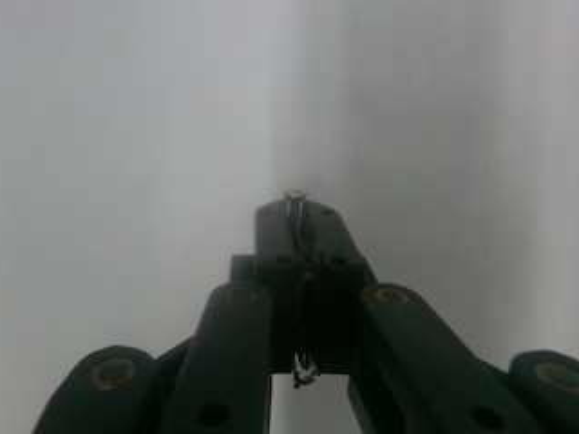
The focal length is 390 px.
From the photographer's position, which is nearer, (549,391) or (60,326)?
(549,391)

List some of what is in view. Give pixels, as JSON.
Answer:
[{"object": "small screw", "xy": [294, 199]}]

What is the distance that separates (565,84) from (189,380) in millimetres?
150

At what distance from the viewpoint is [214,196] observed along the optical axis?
0.428 ft

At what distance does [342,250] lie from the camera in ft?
0.26

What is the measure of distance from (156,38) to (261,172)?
54 millimetres

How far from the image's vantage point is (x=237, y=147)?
129mm

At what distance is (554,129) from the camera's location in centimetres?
14.0

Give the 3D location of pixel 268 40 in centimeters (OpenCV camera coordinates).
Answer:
(-0.7, -5.6, 12.5)

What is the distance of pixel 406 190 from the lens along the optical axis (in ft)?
0.45

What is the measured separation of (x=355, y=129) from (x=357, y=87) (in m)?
0.01

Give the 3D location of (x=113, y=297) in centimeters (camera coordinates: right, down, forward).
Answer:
(-6.1, 2.8, 13.1)

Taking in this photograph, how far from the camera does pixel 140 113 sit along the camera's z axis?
4.87 inches

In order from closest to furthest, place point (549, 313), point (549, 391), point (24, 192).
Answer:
point (549, 391)
point (24, 192)
point (549, 313)

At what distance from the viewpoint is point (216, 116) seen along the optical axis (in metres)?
0.13

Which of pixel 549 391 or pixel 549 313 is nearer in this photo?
pixel 549 391

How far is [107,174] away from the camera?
125 millimetres

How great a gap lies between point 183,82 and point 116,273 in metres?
0.07
